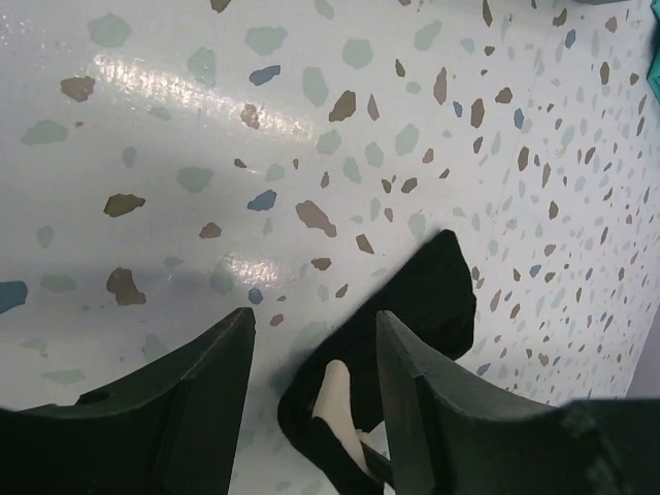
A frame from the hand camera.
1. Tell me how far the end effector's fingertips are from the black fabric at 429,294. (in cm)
15.3 cm
